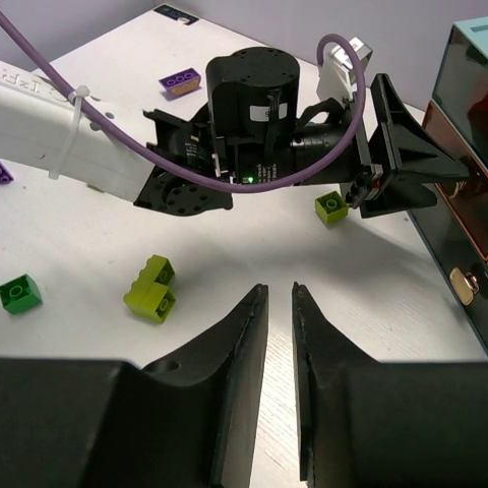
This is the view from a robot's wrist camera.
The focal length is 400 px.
**Question:** Turning the camera which way, left or right, would succeed in moving the green lego near (19, 294) toward the centre of the frame?
**Answer:** left

**Question:** Would the green lego near (19, 294) get closer to the centre if the camera's view shifted right?
**Answer:** no

